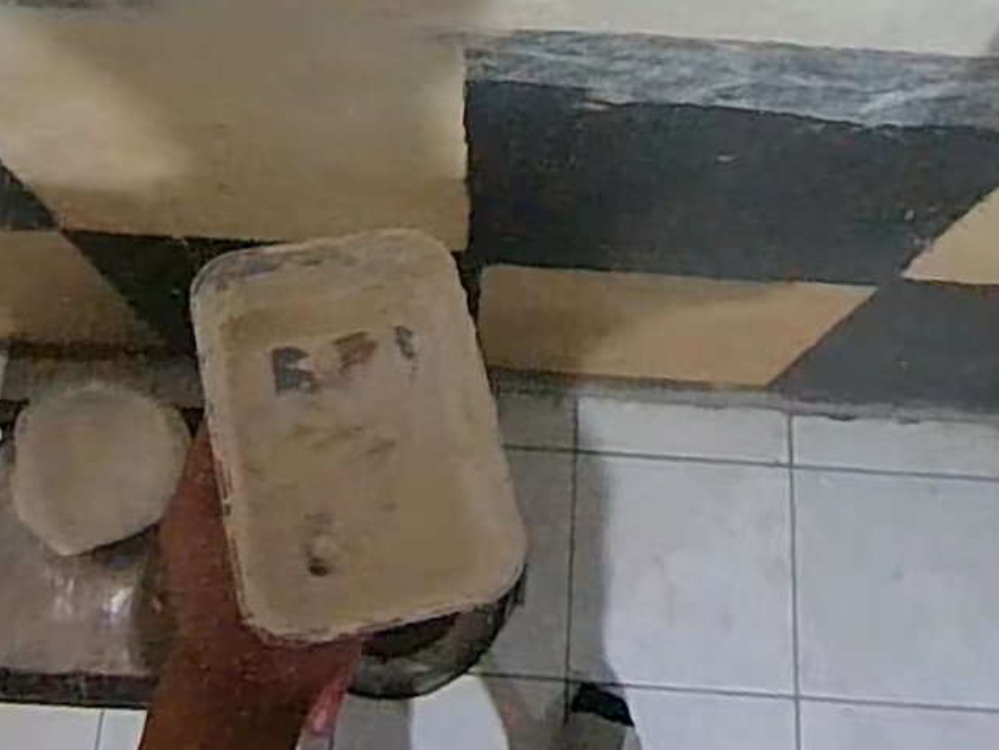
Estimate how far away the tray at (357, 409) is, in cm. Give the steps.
Endpoints: (323, 239), (393, 628)
Physical size ~ 17.4 cm
Size in the image = sqrt((393 - 323)**2 + (628 - 239)**2) = 395 px
Focal length ~ 1080 px
Distance = focal length * physical size / size in the image = 1080 * 17.4 / 395 = 47.6 cm
